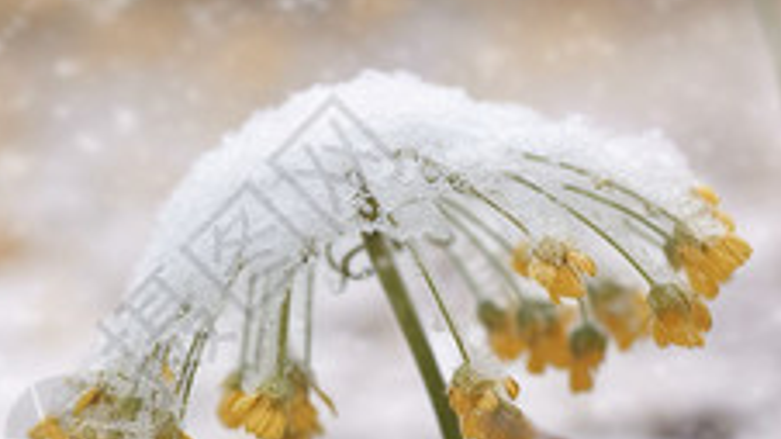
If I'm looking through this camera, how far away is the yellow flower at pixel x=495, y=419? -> roughly 22.1 centimeters
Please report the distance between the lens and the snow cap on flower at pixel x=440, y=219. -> roughly 23.6 centimeters
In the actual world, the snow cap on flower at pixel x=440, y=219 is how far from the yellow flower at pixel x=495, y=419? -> roughly 2.6 centimeters
